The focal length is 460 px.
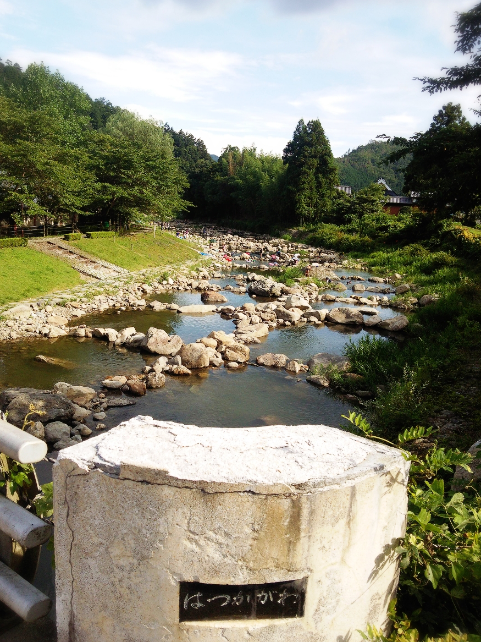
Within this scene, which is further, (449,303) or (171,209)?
(171,209)

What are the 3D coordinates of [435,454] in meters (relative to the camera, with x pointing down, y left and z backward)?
(1.10, -1.60, -3.85)

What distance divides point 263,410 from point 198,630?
8.99m

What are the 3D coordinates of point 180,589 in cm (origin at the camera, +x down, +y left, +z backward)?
(152, 34, -263)

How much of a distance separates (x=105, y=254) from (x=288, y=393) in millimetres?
18728

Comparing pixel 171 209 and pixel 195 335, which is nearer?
pixel 195 335

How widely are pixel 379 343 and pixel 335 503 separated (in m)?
12.5

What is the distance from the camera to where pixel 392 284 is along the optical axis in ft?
97.0

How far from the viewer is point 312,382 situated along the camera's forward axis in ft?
44.3

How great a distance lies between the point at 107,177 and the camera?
3344 centimetres

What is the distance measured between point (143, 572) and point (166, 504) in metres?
0.46

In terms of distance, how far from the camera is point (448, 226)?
35.0 meters

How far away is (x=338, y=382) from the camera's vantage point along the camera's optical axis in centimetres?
1294

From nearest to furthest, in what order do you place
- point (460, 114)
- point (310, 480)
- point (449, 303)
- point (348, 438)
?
point (310, 480) < point (348, 438) < point (449, 303) < point (460, 114)

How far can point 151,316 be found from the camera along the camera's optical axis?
803 inches

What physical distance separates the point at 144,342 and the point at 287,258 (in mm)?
25684

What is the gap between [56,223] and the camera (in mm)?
31281

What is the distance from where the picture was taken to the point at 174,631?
2667 millimetres

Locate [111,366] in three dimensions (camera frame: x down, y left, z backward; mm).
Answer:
(1384, 3925, -14073)

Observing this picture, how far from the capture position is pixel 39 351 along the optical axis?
589 inches

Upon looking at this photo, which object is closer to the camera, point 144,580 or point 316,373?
point 144,580

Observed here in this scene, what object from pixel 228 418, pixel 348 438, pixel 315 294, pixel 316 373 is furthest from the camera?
pixel 315 294

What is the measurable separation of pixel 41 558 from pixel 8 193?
912 inches
